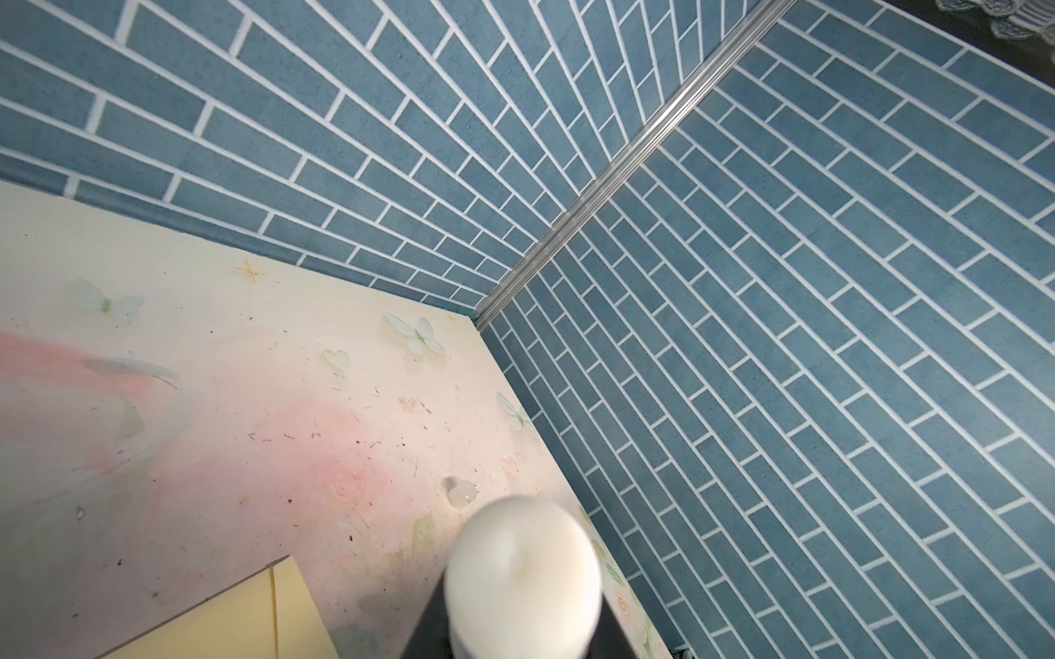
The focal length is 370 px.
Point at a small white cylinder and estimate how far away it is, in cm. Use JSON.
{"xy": [533, 625], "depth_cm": 5.8}
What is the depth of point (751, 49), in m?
0.64
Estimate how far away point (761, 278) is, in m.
0.61
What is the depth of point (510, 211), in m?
0.68
